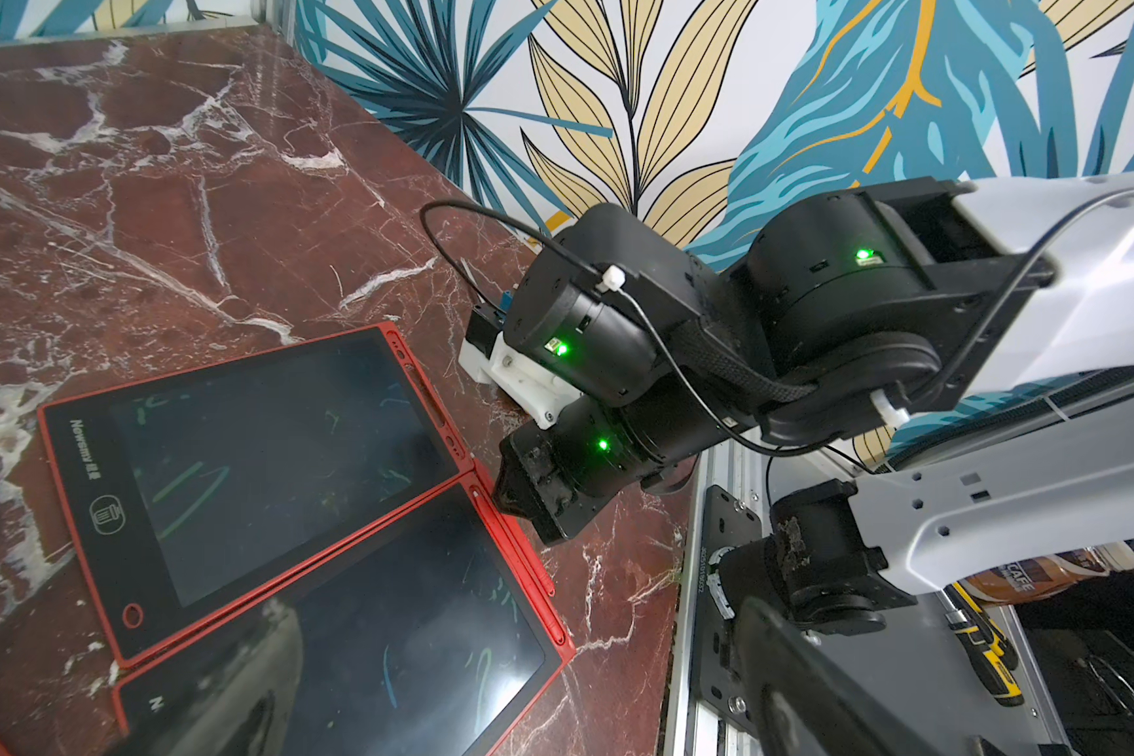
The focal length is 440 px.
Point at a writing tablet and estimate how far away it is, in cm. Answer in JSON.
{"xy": [228, 468], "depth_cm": 27.3}
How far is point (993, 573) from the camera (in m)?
0.57
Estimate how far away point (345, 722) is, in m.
0.24
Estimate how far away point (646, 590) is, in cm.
37.9
